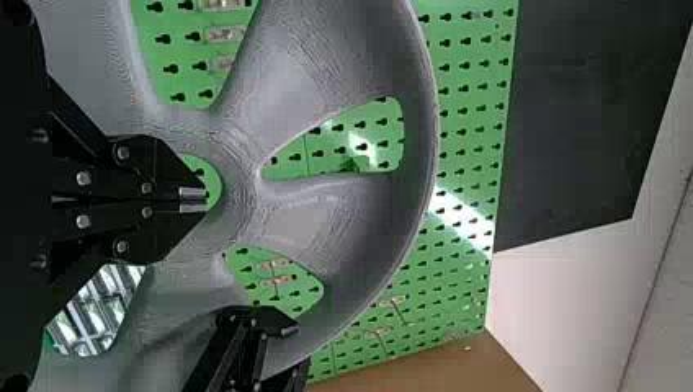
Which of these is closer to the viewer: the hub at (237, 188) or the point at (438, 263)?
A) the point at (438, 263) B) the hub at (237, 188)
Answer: B)
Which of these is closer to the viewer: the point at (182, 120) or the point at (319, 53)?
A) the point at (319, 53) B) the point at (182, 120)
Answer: B)
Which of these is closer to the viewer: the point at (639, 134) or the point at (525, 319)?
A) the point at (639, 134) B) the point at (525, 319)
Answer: A)
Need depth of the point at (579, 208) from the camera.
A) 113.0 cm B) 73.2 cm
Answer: A)
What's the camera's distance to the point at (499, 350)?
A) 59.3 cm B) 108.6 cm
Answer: B)
